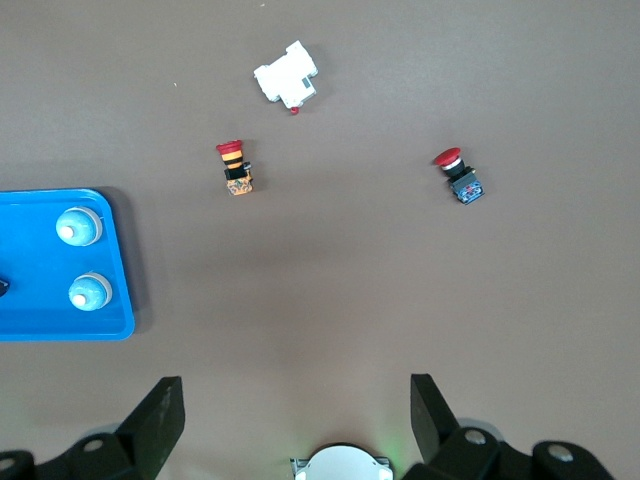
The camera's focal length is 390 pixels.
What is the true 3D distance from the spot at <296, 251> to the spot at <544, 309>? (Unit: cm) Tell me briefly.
Around 41.3 centimetres.
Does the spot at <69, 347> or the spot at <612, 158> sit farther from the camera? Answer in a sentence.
The spot at <69, 347> is further.
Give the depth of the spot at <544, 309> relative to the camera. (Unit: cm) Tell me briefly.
Close to 62.2 centimetres.
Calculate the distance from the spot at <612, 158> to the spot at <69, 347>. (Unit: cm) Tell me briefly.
Straight line: 95.5 centimetres.
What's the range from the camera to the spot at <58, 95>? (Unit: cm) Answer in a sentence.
It's roughly 58.0 centimetres from the lens.
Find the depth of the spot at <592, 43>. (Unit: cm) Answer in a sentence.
That's 50.7 centimetres.
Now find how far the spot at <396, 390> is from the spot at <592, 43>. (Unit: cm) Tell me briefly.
Roughly 60.2 centimetres.
